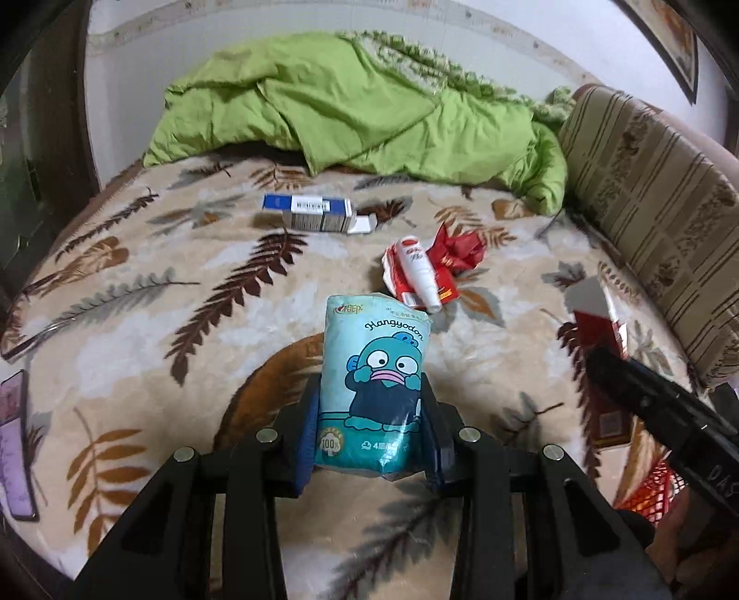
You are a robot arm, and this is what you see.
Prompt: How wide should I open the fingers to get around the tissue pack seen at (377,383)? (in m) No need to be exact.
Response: 0.04

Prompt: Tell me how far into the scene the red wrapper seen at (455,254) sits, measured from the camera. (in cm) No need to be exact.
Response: 32

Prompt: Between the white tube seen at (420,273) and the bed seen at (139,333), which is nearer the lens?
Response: bed

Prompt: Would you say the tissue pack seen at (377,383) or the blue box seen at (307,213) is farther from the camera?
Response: blue box

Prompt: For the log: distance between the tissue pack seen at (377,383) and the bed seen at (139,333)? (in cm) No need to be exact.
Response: 24

